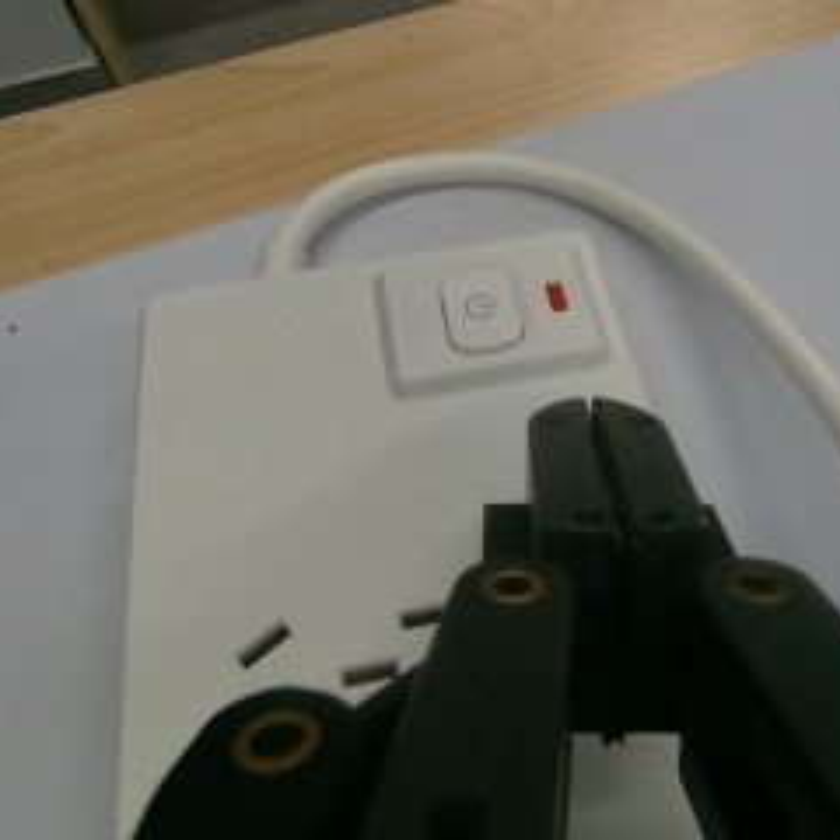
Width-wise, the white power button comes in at 1.2 centimeters.
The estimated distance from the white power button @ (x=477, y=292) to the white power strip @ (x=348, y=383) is 2.8 centimeters.
